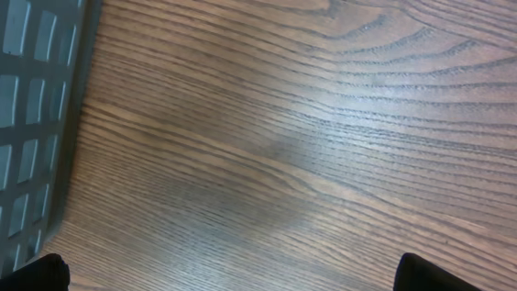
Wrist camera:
[INFO] Euclidean distance to the grey plastic basket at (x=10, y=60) from fingertips (mm): 140
